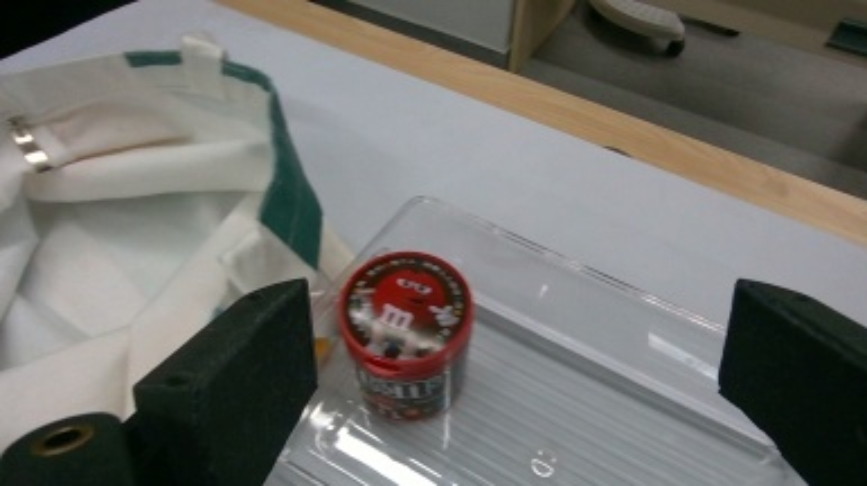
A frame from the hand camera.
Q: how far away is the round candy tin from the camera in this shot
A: 23 cm
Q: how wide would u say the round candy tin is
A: 6 cm
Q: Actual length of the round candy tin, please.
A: 9 cm
